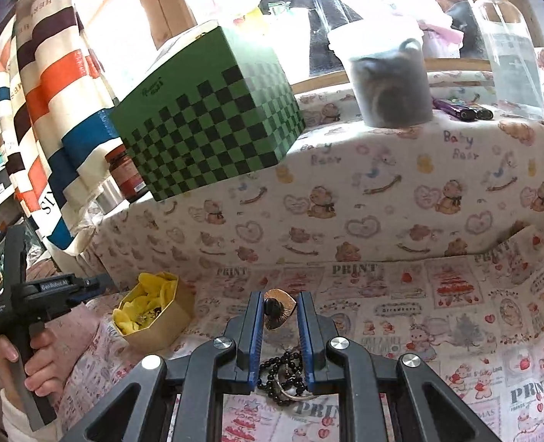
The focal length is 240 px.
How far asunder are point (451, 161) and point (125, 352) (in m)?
0.447

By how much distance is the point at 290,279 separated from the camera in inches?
11.05

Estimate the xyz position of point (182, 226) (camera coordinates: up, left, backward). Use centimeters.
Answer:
(-0.6, 12.8, -32.1)

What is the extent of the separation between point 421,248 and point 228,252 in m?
0.245

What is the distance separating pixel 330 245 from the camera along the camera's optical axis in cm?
25.9

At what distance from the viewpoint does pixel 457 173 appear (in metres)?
0.162

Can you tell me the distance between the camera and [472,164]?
0.150 meters

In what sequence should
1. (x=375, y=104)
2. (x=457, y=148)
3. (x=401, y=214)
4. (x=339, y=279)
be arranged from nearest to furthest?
(x=457, y=148), (x=375, y=104), (x=401, y=214), (x=339, y=279)

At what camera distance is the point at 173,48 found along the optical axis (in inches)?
7.17

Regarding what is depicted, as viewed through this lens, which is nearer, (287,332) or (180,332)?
(287,332)

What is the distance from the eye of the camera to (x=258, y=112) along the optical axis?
0.570 feet

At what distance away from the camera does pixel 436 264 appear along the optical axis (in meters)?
0.207

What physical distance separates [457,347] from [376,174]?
16.8cm

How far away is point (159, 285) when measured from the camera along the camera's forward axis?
1.074ft

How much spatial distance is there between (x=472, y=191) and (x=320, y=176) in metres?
0.154

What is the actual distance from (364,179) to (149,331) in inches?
11.27

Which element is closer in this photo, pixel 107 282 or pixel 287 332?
pixel 287 332

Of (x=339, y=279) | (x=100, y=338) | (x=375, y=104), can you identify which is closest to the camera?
(x=375, y=104)

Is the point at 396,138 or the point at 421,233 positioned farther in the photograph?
the point at 421,233

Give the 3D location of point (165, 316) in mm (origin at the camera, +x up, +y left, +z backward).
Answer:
(-113, 130, -248)

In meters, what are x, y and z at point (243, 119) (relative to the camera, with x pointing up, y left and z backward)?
(0.083, 0.024, -0.180)

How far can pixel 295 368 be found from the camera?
0.168 m

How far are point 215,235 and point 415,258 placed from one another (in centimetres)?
25.2
